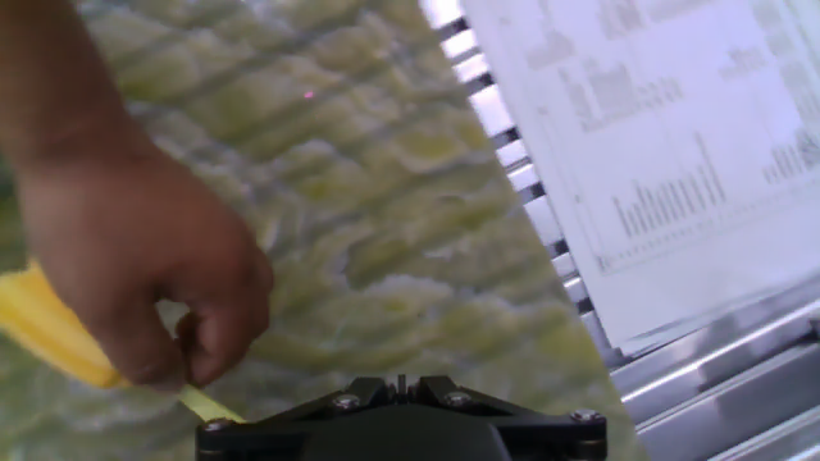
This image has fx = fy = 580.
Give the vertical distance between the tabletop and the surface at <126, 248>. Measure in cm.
15.1
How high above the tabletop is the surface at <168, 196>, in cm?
14.3
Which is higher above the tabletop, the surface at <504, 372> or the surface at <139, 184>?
surface at <139, 184>
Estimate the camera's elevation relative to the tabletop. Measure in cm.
37.6
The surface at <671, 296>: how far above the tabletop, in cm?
0.0
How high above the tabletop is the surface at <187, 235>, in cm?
14.0
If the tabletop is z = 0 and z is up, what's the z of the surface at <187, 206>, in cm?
13.9
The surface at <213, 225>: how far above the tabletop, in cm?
13.5
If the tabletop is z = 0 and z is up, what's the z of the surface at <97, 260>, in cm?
15.5
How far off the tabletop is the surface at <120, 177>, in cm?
15.1
